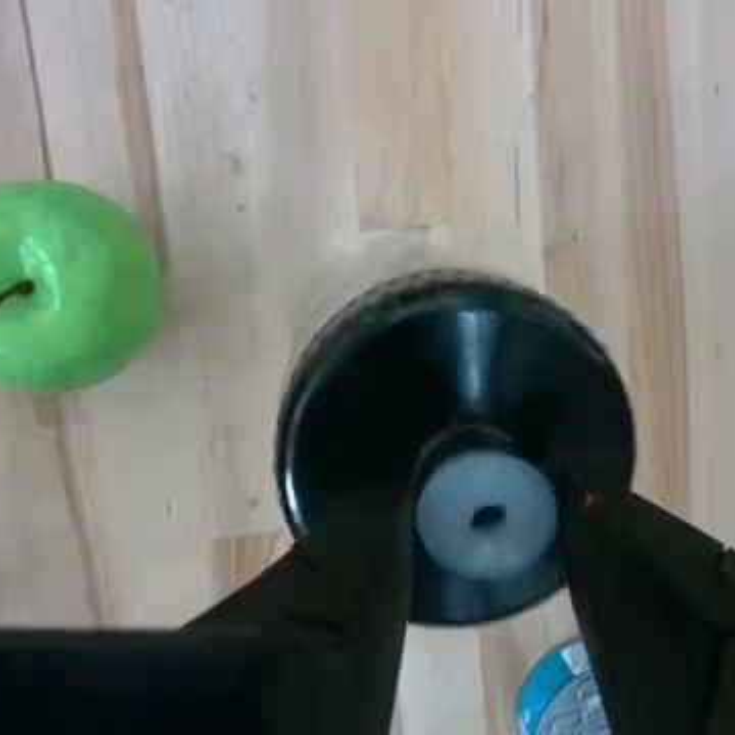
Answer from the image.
required lateral move for the apple - Left.
the apple along-axis distance ahead of gripper - 130 mm.
